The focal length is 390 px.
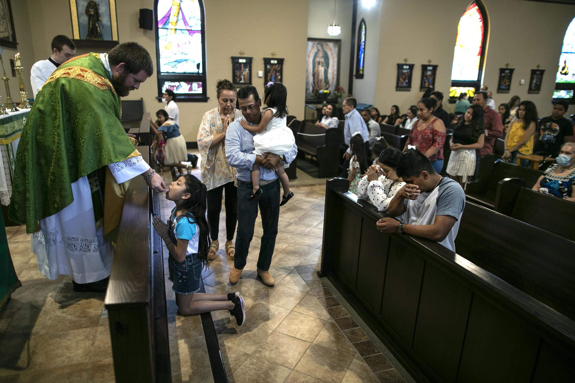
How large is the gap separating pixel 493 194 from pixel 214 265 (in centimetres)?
336

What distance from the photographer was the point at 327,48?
1390cm

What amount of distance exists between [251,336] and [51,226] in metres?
1.55

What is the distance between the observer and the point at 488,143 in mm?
5906

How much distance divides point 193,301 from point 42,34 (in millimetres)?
9421

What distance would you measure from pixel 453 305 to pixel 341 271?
1468mm

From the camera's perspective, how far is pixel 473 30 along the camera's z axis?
1320 cm

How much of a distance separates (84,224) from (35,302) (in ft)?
2.88

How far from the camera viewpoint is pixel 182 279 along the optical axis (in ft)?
8.70

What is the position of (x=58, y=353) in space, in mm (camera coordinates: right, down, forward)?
(-1410, 999, 2402)

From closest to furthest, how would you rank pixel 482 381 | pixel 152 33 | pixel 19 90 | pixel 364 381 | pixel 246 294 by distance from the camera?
pixel 482 381
pixel 364 381
pixel 246 294
pixel 19 90
pixel 152 33

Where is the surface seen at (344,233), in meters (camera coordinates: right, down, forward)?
(0.51, 0.38, 3.49)

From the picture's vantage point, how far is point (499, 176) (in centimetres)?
461

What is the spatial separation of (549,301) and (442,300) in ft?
2.20

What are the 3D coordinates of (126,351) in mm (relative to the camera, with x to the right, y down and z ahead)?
(-556, 551, 1345)

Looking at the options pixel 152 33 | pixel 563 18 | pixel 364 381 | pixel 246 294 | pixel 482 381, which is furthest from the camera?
pixel 563 18

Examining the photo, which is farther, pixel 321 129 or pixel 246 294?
pixel 321 129

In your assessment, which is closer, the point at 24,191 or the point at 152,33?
the point at 24,191

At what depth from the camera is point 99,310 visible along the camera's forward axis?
2818mm

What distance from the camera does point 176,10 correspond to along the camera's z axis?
34.4 feet

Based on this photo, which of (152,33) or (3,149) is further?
(152,33)

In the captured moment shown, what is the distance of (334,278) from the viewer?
3629 mm

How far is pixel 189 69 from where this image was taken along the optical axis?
1090 centimetres
